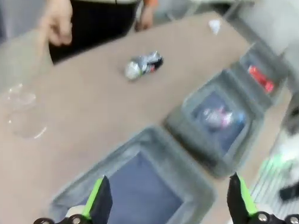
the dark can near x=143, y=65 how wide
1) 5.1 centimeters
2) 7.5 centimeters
1)
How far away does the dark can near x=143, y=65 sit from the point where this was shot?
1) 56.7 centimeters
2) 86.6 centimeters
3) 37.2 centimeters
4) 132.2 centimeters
1)
